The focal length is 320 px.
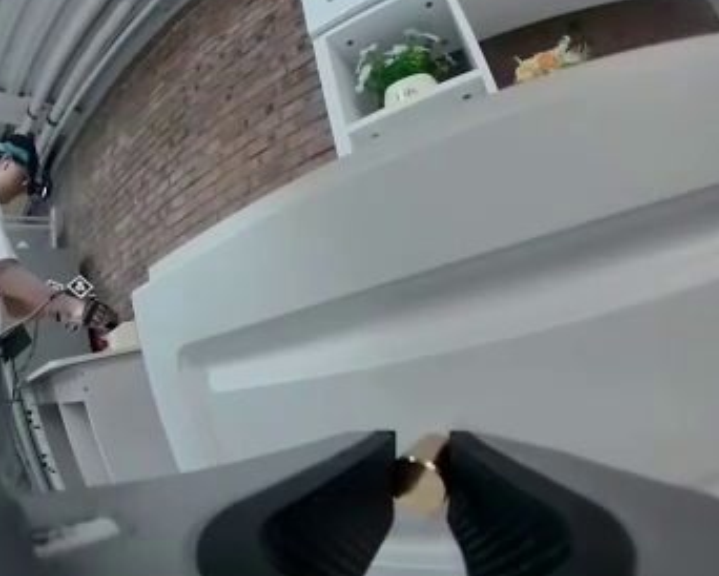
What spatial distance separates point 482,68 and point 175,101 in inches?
58.12

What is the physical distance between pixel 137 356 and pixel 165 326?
68.8cm

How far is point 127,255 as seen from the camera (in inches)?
59.83

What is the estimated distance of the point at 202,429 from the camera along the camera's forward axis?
16.7 centimetres

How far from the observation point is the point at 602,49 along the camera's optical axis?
21.01 inches

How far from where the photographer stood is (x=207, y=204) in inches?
46.80

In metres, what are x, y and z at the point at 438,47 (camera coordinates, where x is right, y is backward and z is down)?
(0.138, -0.514, -0.476)

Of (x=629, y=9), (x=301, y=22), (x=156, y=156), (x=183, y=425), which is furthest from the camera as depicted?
(x=156, y=156)

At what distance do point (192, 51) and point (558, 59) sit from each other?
1618 mm

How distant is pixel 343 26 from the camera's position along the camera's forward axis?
0.536 metres

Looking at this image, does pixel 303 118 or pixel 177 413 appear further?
pixel 303 118

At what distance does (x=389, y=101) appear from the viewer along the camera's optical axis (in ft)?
1.801

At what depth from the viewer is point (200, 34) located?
1230mm

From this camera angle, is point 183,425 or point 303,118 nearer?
point 183,425

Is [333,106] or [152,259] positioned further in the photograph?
[152,259]

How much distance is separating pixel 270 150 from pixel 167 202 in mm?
629

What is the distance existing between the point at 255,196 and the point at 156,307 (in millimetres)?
981

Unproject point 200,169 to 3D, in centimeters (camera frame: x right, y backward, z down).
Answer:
(-65.2, -120.3, -46.5)

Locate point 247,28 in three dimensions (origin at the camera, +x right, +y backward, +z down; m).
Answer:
(-0.513, -1.085, -1.057)

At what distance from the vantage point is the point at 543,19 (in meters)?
0.546

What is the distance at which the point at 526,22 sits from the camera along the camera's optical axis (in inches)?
21.98

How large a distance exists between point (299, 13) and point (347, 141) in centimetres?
89.0

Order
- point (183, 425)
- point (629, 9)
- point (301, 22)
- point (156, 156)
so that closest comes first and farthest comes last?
point (183, 425) < point (629, 9) < point (301, 22) < point (156, 156)
